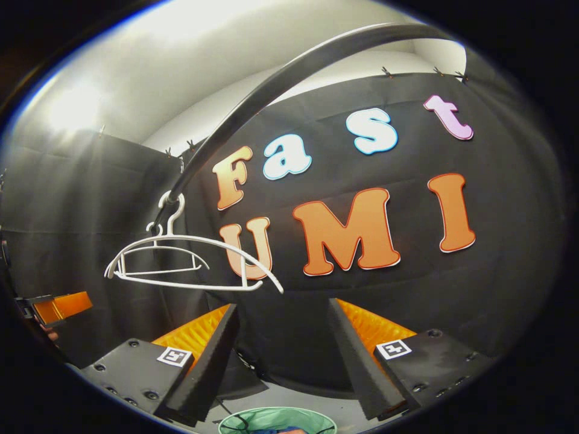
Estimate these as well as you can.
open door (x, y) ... Not in the image
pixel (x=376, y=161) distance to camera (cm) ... 65.6
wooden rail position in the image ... Not in the image
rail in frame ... Yes
